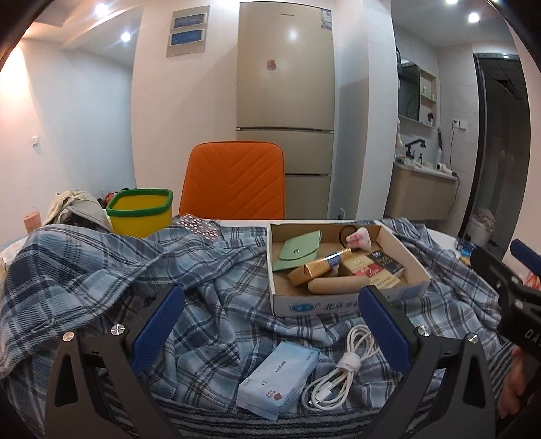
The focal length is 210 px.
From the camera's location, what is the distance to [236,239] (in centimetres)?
40.1

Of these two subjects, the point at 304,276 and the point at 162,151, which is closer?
the point at 304,276

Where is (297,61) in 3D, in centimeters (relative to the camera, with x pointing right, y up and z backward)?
(14.0, 83.5, -81.2)

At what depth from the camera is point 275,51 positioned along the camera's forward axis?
0.78m

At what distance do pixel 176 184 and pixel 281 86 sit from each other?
111.2cm

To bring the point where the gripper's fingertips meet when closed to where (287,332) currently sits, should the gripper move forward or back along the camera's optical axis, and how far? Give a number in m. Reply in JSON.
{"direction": "forward", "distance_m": 0.071}

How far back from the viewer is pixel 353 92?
1.13 metres

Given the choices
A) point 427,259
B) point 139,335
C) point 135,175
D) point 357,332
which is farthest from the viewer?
point 135,175

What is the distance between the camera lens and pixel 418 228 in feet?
1.42

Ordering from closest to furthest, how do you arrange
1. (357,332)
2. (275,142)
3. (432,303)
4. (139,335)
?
1. (139,335)
2. (357,332)
3. (432,303)
4. (275,142)

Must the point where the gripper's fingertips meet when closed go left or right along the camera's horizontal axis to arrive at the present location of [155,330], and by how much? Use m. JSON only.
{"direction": "left", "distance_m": 0.049}

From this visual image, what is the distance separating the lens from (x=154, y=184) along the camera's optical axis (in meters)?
1.51

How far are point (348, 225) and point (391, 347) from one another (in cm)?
34.1

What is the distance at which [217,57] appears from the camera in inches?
44.55

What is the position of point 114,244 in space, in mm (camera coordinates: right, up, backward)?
(-166, -21, -177)

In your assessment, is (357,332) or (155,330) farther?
(357,332)

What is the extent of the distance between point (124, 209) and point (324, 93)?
3.378 ft

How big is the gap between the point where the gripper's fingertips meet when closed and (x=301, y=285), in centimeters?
17.0

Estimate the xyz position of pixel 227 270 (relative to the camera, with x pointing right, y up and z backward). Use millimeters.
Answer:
(-67, -72, -321)

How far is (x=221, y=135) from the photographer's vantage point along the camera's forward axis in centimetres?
141.0

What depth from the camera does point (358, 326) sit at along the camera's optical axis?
0.20m

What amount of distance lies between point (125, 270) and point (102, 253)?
0.03 metres

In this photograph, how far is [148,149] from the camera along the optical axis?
1.37 meters

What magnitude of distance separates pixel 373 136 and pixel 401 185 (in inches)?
16.65

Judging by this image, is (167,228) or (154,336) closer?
(154,336)

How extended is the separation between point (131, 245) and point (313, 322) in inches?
9.40

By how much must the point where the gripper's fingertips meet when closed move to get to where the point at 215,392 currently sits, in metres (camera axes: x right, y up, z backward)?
(-0.048, -0.115, -0.006)
